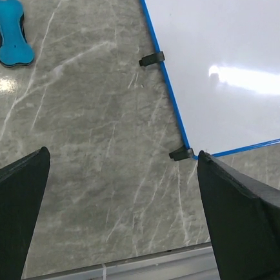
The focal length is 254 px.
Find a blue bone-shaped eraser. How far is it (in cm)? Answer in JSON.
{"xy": [10, 33], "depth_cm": 28.1}
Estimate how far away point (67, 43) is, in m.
0.328
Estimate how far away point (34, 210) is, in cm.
12.3
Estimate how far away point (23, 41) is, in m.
0.287
